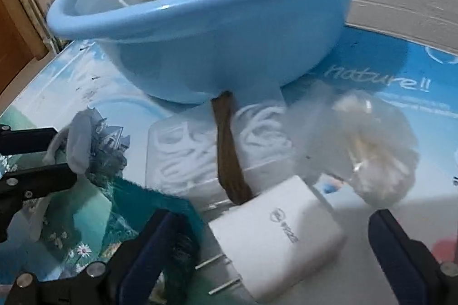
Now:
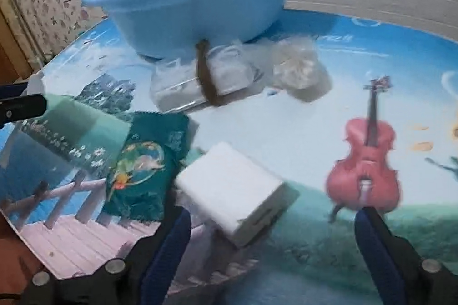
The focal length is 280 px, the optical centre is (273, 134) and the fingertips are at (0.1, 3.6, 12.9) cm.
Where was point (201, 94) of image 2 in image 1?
[225, 195]
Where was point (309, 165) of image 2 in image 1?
out of view
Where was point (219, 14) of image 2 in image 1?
[258, 52]
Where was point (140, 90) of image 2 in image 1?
[137, 149]
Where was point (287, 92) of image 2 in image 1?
[353, 189]
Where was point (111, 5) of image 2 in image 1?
[90, 34]
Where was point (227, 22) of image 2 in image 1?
[269, 62]
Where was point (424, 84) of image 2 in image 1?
out of view
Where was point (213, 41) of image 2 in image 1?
[242, 95]
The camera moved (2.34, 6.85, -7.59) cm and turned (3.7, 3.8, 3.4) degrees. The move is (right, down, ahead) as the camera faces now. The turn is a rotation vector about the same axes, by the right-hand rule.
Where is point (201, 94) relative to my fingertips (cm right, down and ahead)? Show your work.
Same point in image 1: (225, 195)
Lens distortion: small
Corrected for the turn = (225, 195) rotated by (-3.7, -3.8, -3.4) degrees = (209, 219)
Shift in y = 219 - 94 = 125 px
Pixels from centre = 219 - 134 = 85 px
Depth = (focal length · move down - pixels from centre · move ahead) / shift = (280 · 6.85 - 85 · (-7.59)) / 125 = (1918 - (-645.15)) / 125 = 2563.15 / 125 = 20.5 cm
Right of the camera ≈ -5.4 cm
Down from the camera ≈ -3.1 cm
Offset = (right, down, depth) - fingertips = (-5.4, -3.1, 20.5) - (0.1, 3.6, 12.9) = (-5.5, -6.7, 7.6) cm
If I closed now, would that point be between the fingertips? no
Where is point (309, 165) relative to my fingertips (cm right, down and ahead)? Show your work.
Same point in image 1: out of view, so can't triangulate
Depth by eye ≈ 17.0 cm
Right of the camera = (x - centre x) · depth / focal length = (309 - 273) · 17.0 / 280 = 2.2 cm
Down from the camera = (y - centre y) · depth / focal length = (165 - 134) · 17.0 / 280 = 1.9 cm
Offset = (right, down, depth) - fingertips = (2.2, 1.9, 17.0) - (0.1, 3.6, 12.9) = (2.1, -1.7, 4.1) cm
If I closed now, would that point be between the fingertips? no
